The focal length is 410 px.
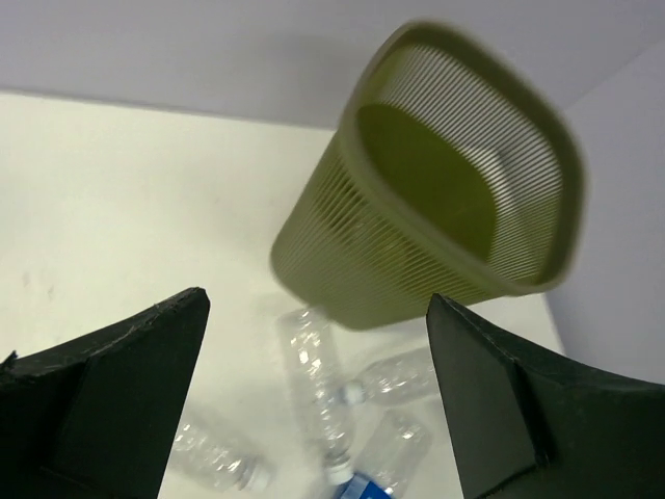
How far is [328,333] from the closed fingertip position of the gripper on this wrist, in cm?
43.8

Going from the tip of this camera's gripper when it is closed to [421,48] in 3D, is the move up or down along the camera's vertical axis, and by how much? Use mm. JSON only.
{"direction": "up", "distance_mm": 224}

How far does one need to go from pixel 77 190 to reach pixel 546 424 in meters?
0.571

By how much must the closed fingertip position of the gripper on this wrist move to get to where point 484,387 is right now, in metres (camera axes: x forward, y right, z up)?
(-0.056, 0.041, -0.014)

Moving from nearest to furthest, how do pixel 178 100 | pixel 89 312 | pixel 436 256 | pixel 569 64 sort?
1. pixel 436 256
2. pixel 89 312
3. pixel 178 100
4. pixel 569 64

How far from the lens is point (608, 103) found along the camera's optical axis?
69.3cm

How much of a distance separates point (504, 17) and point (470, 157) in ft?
0.662

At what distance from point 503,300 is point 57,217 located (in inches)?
27.60

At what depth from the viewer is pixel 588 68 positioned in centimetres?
66.4

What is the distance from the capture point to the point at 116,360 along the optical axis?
90mm

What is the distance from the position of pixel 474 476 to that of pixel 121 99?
0.624 m

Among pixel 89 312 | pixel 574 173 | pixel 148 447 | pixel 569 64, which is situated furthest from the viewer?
pixel 569 64

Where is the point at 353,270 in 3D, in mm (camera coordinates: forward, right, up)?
(420, 22, -18)

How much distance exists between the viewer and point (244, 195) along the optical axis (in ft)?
1.956

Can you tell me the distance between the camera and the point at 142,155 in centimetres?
55.4

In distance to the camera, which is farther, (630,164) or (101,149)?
(630,164)

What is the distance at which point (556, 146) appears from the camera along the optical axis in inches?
17.35

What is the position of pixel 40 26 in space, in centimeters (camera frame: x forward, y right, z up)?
(44.2, -32.0, 24.8)

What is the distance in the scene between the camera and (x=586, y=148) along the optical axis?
73.2 centimetres

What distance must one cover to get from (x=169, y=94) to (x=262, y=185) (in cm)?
17.8

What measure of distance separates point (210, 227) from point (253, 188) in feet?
0.300

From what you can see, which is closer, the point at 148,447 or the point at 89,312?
the point at 148,447

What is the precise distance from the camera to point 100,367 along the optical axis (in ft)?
0.275

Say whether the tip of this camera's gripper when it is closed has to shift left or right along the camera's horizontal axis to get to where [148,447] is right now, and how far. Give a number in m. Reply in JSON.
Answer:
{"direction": "left", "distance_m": 0.042}

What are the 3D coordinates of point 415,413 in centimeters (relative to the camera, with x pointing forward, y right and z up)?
(59.0, 12.0, -23.2)

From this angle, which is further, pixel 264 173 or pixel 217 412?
pixel 264 173

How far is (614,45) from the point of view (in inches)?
24.53
